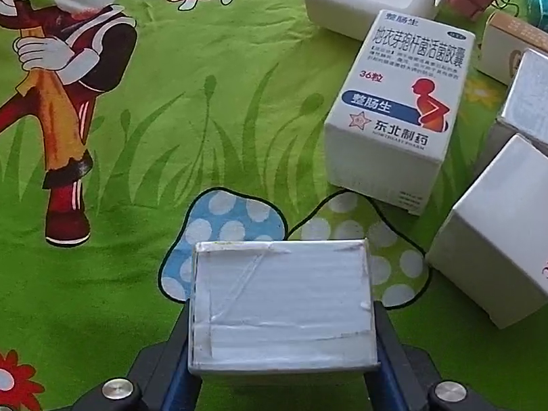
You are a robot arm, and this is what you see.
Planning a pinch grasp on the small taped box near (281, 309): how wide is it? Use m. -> Around 0.04 metres, I'd say.
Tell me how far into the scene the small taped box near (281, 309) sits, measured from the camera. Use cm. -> Depth: 9 centimetres.
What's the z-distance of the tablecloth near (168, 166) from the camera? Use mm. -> Approximately 185 millimetres.
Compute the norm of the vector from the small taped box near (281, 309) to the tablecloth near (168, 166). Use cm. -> 11 centimetres
